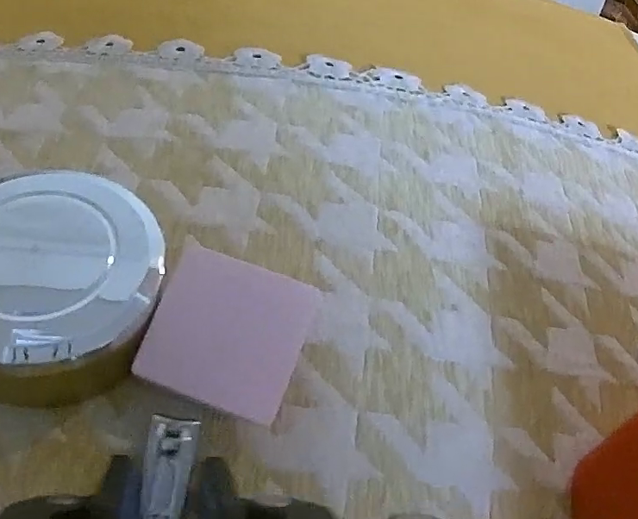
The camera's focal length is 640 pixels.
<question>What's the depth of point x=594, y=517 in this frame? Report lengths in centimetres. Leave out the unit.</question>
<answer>16.9</answer>
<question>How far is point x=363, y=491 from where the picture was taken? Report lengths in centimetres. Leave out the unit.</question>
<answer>17.2</answer>
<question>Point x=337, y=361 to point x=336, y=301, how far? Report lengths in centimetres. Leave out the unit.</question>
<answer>2.3</answer>
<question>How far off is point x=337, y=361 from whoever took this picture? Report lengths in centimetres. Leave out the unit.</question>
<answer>19.7</answer>
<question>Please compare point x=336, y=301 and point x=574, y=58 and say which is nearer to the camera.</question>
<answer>point x=336, y=301</answer>
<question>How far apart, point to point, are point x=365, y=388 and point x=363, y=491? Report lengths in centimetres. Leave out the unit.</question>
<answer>3.3</answer>
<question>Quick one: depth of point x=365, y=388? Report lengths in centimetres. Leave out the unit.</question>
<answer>19.4</answer>
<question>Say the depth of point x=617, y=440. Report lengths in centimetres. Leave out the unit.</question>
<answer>17.1</answer>
